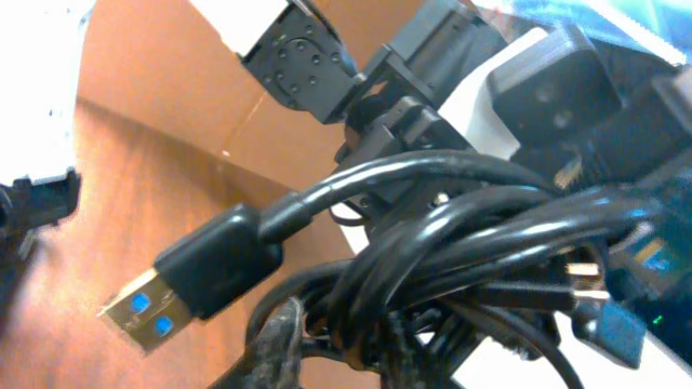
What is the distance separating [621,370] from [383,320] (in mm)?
683

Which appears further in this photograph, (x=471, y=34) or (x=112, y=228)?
(x=112, y=228)

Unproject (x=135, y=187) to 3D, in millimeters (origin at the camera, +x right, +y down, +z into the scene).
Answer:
(-410, -11, 690)

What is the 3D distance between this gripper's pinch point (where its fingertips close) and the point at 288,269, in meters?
0.738

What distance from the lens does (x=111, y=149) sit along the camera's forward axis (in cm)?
73.6

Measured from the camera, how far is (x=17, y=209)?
331 millimetres

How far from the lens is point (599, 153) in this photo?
0.167 metres

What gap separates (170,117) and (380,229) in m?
0.910

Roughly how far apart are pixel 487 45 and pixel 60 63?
361 millimetres

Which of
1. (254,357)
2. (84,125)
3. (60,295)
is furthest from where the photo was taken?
(84,125)

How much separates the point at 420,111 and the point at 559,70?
60 mm

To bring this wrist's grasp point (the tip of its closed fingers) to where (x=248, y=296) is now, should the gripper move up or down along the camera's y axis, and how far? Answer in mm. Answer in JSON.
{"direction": "down", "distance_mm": 158}

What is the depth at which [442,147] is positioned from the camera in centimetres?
15.9

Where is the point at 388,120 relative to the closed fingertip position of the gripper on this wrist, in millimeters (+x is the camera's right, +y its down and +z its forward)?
(22, -70, 75)

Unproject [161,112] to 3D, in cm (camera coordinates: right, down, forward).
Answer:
(-46.9, -20.7, 90.1)

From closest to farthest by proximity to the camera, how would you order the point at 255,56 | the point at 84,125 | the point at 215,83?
the point at 255,56, the point at 84,125, the point at 215,83

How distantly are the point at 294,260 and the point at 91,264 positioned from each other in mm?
435

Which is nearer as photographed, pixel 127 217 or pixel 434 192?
pixel 434 192

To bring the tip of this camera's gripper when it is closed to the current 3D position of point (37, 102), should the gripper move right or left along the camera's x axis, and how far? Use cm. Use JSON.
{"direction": "left", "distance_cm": 27.5}

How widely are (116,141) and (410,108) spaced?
81.0 cm

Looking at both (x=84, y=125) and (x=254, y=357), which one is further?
(x=84, y=125)

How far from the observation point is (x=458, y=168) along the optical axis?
0.100 meters

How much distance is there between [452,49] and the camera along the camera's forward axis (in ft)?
0.734

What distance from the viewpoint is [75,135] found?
69.8 cm

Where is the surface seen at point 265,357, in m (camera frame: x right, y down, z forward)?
(-0.014, 0.030, 0.063)

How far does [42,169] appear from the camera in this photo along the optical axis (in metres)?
0.338

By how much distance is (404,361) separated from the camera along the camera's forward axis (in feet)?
0.205
